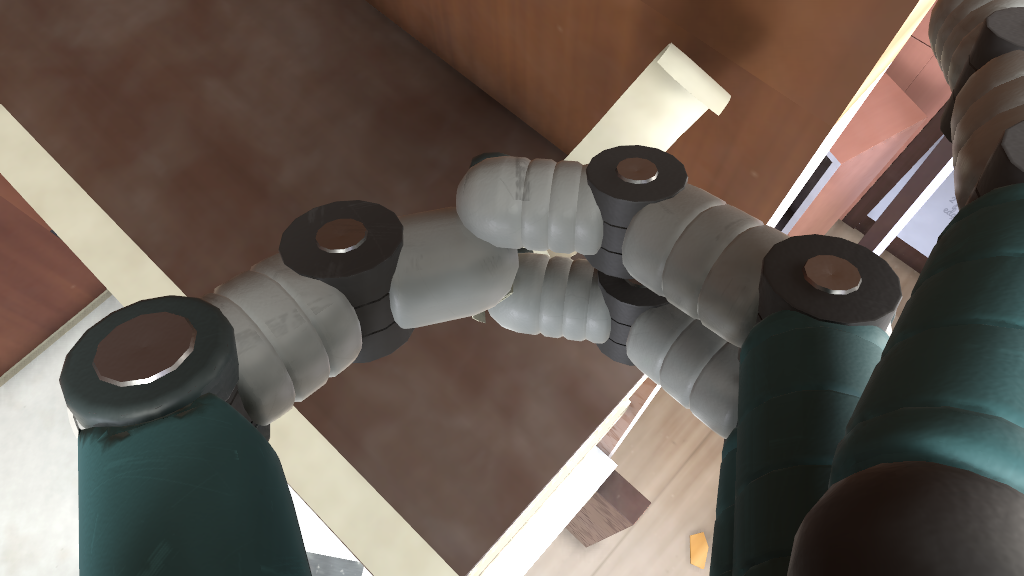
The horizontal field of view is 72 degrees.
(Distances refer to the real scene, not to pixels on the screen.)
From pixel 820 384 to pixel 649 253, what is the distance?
0.034 metres

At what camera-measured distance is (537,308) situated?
13.1 centimetres

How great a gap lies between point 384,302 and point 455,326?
21.9 cm

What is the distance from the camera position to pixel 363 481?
309mm

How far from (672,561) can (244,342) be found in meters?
1.566

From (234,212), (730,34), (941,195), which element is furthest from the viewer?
(941,195)

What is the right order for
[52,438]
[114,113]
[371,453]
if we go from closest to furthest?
[371,453] < [114,113] < [52,438]

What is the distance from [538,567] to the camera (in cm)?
150.9

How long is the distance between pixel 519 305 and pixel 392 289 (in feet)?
0.084

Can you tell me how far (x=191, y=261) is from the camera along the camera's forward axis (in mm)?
352

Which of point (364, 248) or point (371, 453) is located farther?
point (371, 453)

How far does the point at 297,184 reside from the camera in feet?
1.204

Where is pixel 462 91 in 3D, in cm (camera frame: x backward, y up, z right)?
(-38.7, 10.7, -2.7)

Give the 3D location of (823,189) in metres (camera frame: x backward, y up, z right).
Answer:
(-1.348, 0.187, 0.592)

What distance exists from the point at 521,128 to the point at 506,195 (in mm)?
273

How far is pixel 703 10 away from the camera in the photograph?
0.759ft

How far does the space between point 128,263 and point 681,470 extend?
141.7 cm

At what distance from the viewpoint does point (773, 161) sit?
260 millimetres

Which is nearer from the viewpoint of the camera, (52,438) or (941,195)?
(52,438)

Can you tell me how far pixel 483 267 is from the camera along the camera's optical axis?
119 mm

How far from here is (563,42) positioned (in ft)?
0.987

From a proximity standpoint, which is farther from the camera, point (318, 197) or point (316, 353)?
point (318, 197)

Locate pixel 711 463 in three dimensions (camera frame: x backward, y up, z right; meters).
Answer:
(-1.584, -0.392, 0.446)
